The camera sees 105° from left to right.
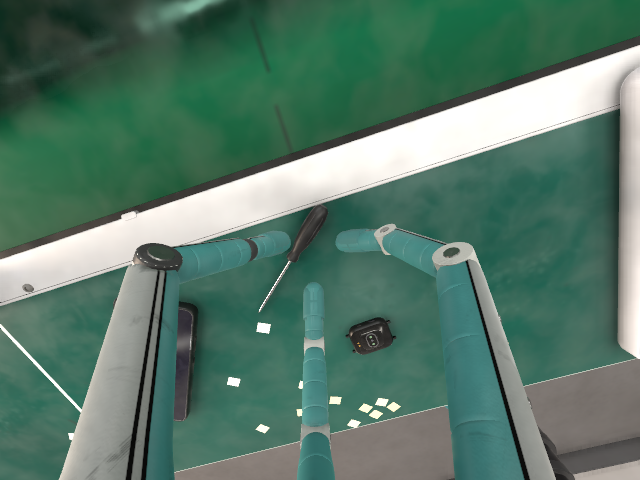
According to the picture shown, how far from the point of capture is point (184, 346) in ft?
0.85

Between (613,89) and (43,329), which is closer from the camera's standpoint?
(613,89)

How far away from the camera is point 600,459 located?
1517 millimetres

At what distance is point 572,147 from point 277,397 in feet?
1.29

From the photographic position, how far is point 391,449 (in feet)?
4.98

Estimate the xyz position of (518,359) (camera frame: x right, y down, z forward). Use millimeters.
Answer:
(237, 142, 294)

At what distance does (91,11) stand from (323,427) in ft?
1.00

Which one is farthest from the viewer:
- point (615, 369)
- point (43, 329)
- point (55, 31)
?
point (615, 369)

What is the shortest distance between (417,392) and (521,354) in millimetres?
130

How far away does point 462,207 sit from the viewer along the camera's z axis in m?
0.23

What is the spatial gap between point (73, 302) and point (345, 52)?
1.123ft

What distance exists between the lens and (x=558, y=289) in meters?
0.26

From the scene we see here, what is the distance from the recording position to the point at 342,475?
1592 mm

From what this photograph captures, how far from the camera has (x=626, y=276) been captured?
0.805 feet

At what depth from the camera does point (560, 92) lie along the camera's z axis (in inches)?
7.70

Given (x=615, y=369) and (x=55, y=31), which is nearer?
(x=55, y=31)

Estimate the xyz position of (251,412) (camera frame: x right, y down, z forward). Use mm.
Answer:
(-86, 217, 309)

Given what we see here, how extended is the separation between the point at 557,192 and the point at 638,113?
7.0 centimetres

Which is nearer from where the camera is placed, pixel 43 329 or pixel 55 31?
pixel 55 31

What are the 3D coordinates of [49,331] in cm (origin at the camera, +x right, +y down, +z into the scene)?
(-28.4, 9.6, 25.8)

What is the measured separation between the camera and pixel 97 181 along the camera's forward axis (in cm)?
21.2

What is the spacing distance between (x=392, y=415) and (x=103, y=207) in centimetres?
39.8

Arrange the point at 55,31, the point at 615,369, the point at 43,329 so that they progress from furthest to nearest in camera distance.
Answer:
the point at 615,369 > the point at 43,329 > the point at 55,31
